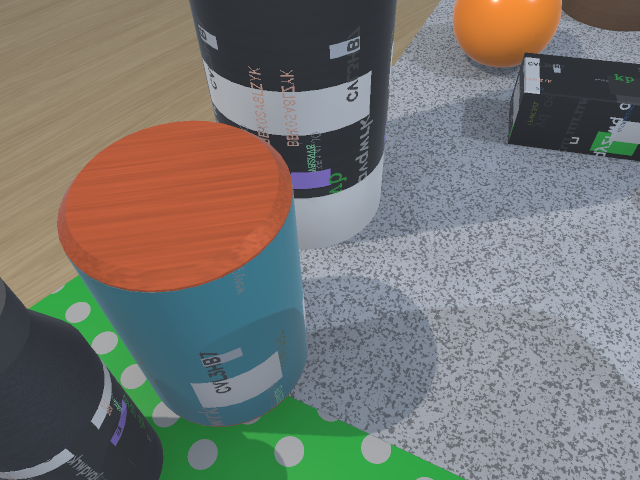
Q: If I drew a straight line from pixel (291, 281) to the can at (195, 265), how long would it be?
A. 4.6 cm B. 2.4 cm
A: A. 4.6 cm
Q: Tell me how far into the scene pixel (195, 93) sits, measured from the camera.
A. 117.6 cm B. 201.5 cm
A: B. 201.5 cm
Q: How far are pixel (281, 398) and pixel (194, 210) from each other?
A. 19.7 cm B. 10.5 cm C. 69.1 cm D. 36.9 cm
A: B. 10.5 cm
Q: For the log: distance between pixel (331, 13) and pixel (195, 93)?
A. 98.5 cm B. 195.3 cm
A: B. 195.3 cm
